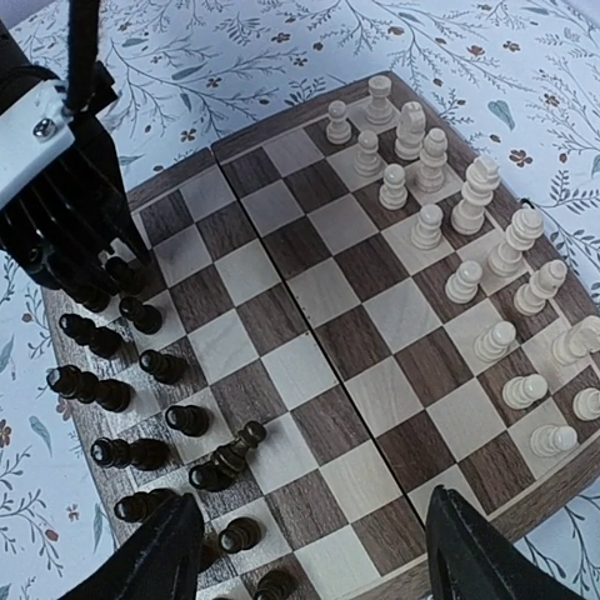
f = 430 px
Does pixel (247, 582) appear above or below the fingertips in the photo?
Below
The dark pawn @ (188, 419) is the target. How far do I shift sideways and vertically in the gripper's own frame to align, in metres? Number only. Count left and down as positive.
(0.053, 0.039)
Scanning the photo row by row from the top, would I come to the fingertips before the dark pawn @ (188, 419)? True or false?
False
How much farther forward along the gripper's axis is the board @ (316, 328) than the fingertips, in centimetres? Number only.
12.2
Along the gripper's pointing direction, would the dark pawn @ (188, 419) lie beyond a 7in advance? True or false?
False
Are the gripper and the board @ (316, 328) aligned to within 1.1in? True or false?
True
